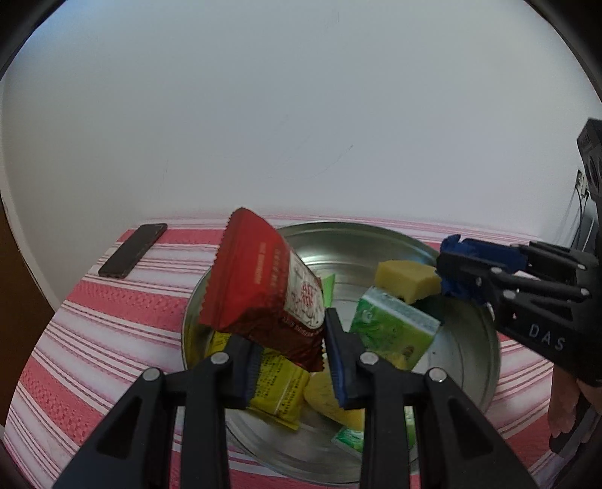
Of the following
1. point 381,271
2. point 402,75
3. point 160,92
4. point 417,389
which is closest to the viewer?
point 417,389

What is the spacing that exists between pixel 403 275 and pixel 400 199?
0.282 m

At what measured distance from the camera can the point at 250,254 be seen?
0.074 m

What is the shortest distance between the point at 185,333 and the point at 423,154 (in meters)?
0.458

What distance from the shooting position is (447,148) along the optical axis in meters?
0.344

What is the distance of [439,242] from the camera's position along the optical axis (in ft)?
1.187

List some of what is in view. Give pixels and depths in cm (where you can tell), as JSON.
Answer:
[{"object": "dark phone", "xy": [133, 249], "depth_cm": 33.5}, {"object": "yellow packets", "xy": [280, 387], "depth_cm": 14.8}, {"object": "red snack packet", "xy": [260, 278], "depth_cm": 7.2}, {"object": "green tissue pack", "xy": [395, 327], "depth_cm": 16.2}, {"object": "white wall", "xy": [301, 113], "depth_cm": 34.0}, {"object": "metal bowl", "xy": [485, 361]}]

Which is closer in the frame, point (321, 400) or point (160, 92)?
point (321, 400)

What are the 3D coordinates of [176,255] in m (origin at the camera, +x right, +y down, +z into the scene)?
(-0.190, 0.000, 0.336)

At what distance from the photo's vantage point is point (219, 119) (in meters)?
0.350

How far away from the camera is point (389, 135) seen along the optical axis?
0.348 m

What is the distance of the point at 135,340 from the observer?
0.652 ft

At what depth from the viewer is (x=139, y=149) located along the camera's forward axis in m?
0.378

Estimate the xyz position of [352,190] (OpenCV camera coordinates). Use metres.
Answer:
(0.107, -0.123, 0.416)

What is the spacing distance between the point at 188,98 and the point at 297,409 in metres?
0.484

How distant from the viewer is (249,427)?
0.445 ft

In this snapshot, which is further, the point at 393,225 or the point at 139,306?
the point at 393,225

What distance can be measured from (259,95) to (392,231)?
1.014 feet
